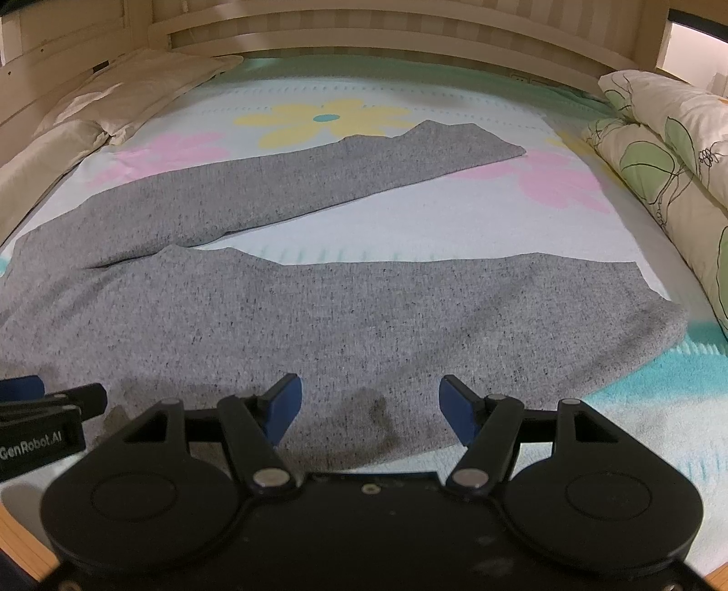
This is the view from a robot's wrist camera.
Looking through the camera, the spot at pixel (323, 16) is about 828 millimeters away.
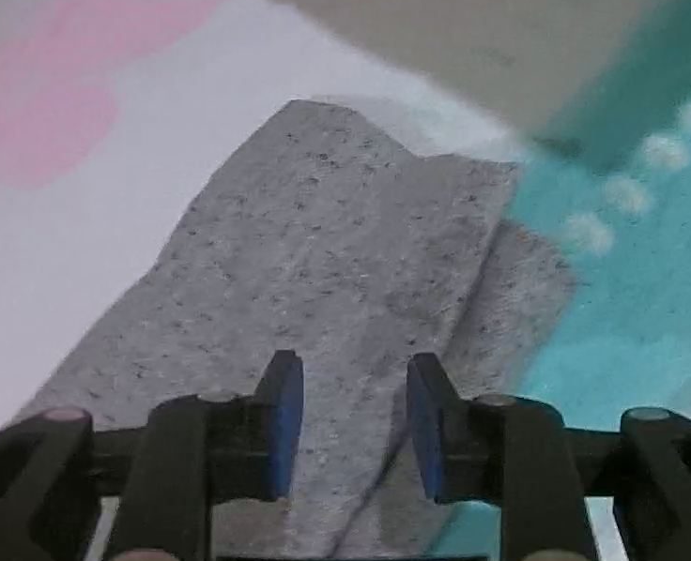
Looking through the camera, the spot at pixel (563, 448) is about 85 millimeters away.
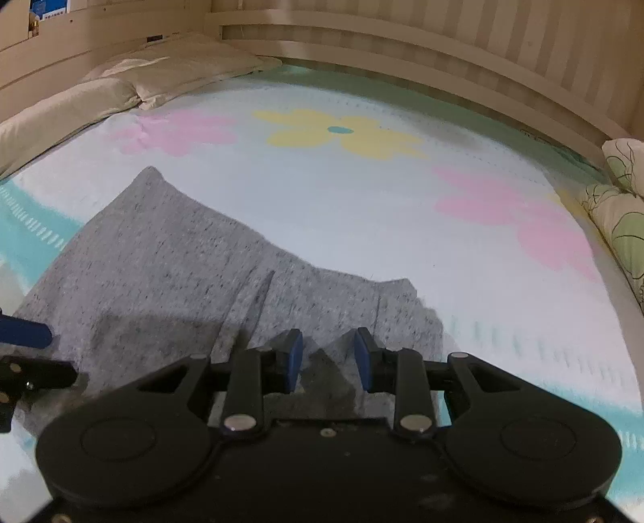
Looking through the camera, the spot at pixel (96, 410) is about 48 millimeters away.
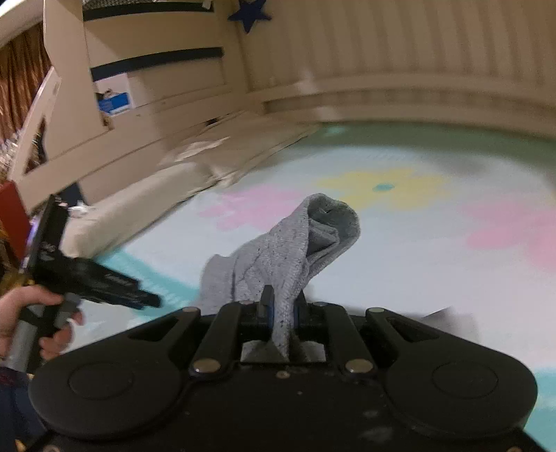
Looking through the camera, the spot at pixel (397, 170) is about 650 millimeters away.
